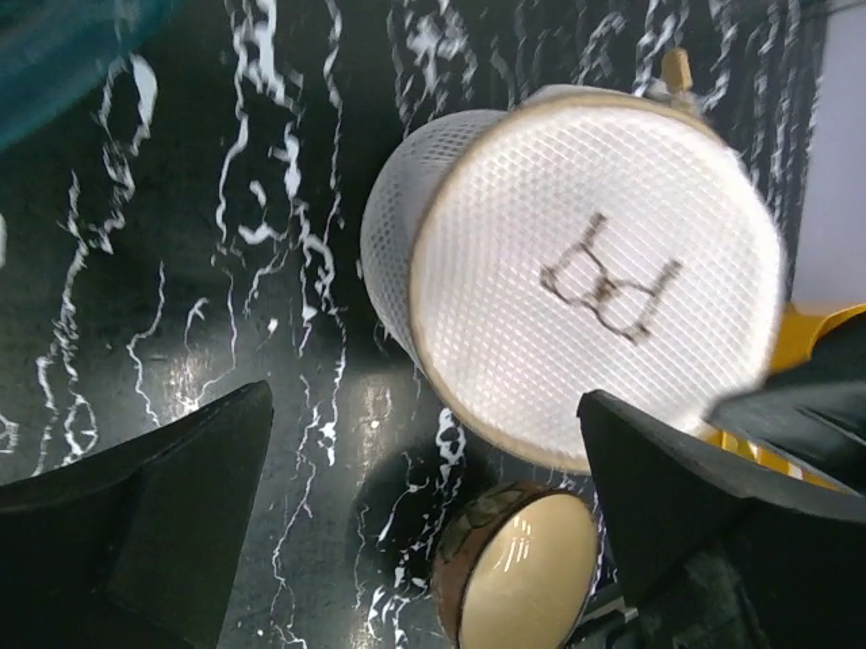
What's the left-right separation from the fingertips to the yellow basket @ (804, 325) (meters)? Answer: right: 0.315
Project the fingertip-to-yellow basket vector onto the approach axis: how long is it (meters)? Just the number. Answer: 0.211
